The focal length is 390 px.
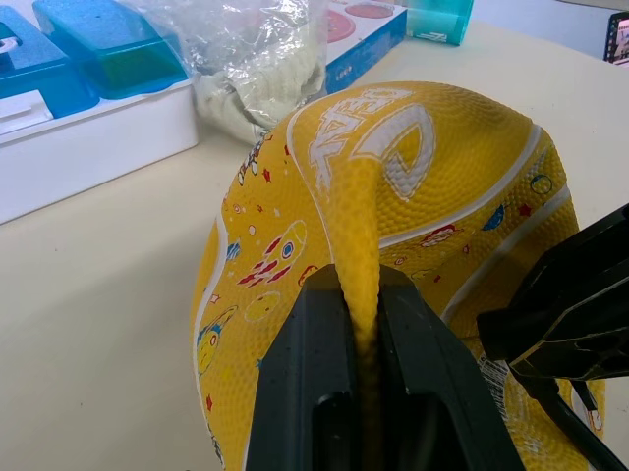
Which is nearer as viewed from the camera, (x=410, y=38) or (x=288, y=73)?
(x=288, y=73)

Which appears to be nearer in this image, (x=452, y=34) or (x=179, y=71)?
(x=179, y=71)

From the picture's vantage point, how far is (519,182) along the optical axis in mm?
132

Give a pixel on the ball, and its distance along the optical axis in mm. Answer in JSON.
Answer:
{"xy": [361, 246], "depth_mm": 72}

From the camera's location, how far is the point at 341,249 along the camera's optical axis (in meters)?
0.074

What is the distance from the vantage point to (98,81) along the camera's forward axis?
0.281 metres

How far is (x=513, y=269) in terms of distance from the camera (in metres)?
0.140

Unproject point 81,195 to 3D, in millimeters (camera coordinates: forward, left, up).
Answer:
(305, 182, 32)

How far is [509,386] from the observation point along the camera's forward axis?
137mm

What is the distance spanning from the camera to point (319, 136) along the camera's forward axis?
10.2 cm

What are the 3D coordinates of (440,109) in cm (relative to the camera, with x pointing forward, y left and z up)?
(10.7, -3.6, 3.5)

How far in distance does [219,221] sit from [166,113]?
0.616 feet

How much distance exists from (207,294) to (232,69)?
0.670 feet

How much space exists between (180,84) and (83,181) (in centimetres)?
10.6

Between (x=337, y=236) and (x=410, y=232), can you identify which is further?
(x=410, y=232)

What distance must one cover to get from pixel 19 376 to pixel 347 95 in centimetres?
22.0

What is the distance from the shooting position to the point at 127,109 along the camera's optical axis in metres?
0.292

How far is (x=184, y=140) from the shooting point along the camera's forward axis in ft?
1.115
